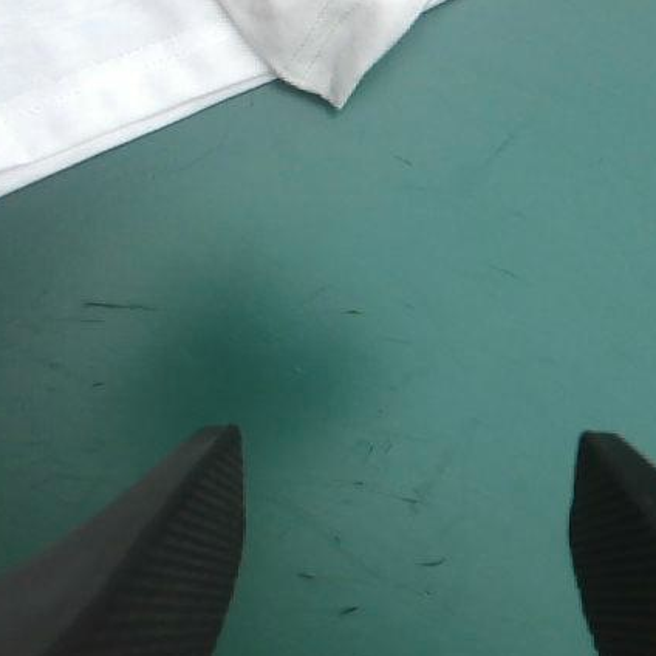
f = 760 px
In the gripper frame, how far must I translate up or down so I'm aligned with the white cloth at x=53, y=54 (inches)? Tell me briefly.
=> Roughly 2.2 in up.
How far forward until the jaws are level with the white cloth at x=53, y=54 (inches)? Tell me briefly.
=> Looks like 5.8 in.
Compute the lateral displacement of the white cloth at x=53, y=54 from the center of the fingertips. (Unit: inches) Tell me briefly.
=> Close to 4.4 in left.
